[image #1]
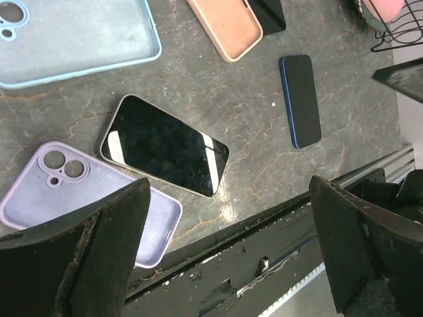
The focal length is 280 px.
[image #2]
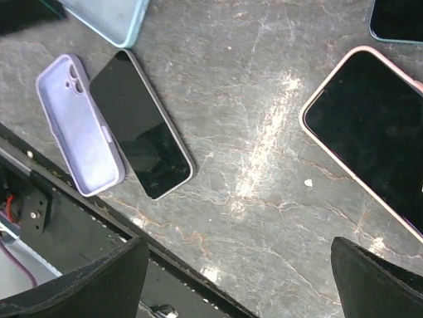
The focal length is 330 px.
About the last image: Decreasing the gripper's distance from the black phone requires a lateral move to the left.
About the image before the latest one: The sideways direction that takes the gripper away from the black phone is right.
